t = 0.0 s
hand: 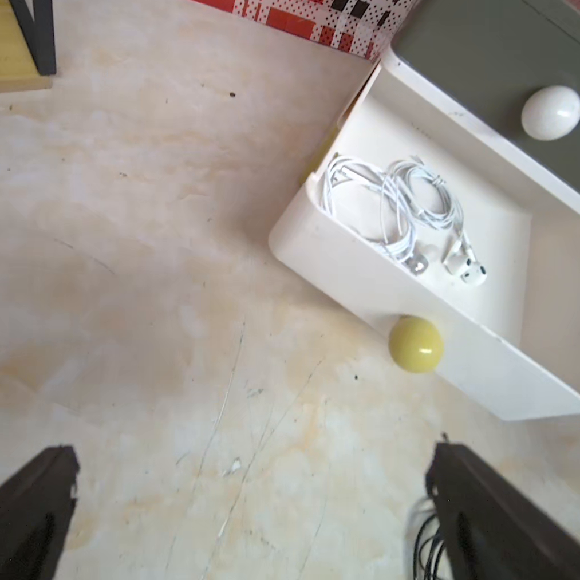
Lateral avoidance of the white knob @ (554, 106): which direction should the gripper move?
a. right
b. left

b

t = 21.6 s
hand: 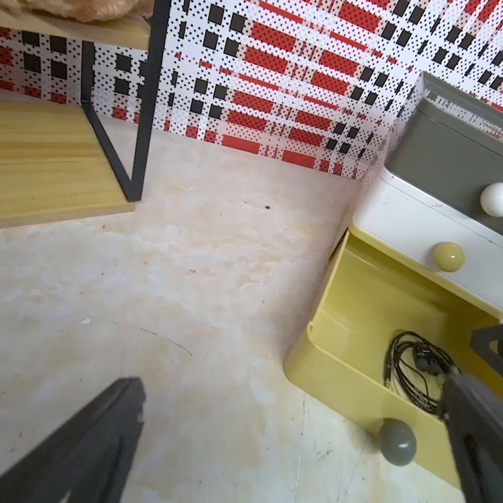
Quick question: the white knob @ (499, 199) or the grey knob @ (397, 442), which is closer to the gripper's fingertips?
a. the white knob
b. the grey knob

b

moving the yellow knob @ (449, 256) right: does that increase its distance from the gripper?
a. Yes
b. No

a

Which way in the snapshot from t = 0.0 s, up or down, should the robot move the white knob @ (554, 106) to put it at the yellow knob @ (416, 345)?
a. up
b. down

b

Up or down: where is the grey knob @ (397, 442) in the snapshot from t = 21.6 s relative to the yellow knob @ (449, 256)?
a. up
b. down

b

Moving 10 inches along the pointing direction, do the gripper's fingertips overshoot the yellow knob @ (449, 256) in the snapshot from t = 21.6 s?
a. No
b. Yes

b

